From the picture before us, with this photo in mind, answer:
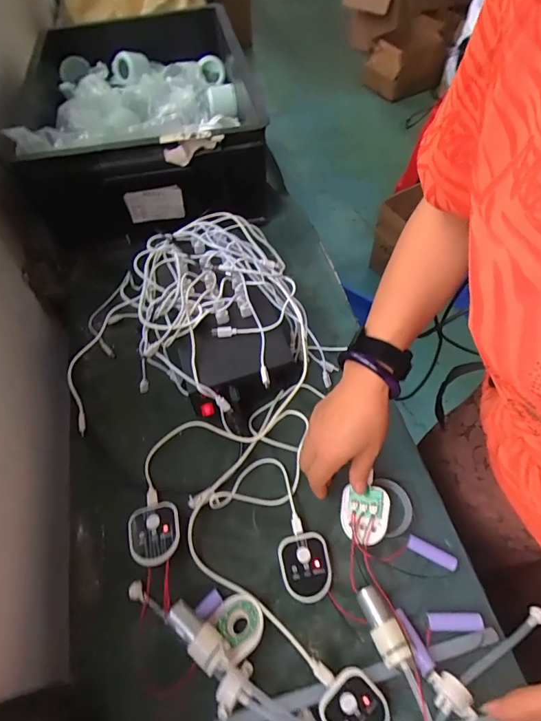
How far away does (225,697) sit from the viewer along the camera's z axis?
1.186ft

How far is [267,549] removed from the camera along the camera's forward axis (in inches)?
17.56

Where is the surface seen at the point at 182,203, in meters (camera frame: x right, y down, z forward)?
(-0.135, -0.241, 0.614)

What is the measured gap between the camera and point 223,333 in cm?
48.3

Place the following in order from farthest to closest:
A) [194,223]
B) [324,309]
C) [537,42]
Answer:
1. [324,309]
2. [194,223]
3. [537,42]

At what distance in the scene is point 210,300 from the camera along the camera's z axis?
47.4 centimetres

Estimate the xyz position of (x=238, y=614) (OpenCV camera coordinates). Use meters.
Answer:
(-0.030, 0.243, 0.408)

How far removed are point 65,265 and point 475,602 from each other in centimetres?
68.2

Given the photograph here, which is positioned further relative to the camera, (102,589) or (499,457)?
(102,589)

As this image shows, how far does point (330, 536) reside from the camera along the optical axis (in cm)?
45.4

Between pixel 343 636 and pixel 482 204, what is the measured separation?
0.40m

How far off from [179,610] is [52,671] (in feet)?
0.42

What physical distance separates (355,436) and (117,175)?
447mm

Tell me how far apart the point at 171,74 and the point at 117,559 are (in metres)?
0.76

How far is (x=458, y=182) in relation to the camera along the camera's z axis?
1.004 ft

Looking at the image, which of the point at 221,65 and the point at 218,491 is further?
the point at 221,65

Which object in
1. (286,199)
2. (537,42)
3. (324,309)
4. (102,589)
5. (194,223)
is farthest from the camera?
(286,199)

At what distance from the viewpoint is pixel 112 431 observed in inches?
20.08

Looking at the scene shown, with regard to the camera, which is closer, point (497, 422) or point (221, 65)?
point (497, 422)

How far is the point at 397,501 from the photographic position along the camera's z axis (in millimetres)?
462

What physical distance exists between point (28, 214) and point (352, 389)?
0.50m

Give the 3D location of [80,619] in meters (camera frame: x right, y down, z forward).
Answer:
(-0.180, 0.244, 0.405)

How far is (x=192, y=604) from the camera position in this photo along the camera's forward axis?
0.41m
